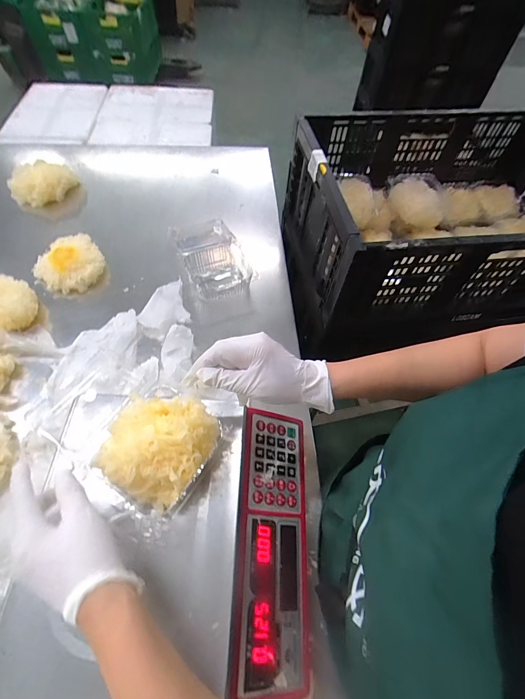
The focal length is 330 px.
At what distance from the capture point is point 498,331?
369 mm

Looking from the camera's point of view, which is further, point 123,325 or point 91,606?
point 123,325

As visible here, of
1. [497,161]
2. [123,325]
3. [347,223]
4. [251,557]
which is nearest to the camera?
[251,557]

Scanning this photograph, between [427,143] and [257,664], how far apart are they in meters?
0.97

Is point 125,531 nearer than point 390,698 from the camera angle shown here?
No

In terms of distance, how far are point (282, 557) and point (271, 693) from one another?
11.6cm

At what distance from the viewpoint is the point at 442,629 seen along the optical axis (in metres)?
0.17

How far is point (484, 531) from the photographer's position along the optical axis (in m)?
0.17

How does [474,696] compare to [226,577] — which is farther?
[226,577]

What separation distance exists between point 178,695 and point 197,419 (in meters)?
0.21

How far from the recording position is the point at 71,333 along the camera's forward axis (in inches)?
24.09

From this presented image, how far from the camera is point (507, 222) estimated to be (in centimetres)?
79.9

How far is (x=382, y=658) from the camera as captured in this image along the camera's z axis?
201 millimetres

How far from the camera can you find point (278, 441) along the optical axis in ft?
1.51

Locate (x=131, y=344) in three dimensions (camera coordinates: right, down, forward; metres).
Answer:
(-0.235, -0.009, 0.600)

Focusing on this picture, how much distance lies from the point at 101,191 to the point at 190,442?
0.88m

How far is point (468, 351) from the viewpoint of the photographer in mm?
361

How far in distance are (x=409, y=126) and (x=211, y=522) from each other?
84.8 centimetres

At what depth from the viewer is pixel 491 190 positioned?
84.4 cm

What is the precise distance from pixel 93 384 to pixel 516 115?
1.05 meters

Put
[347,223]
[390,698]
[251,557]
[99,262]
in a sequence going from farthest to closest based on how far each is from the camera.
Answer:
[99,262]
[347,223]
[251,557]
[390,698]

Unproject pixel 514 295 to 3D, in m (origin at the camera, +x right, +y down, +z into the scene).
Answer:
(0.487, -0.105, 0.646)

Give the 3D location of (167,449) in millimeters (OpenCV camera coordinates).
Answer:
(-98, 103, 344)
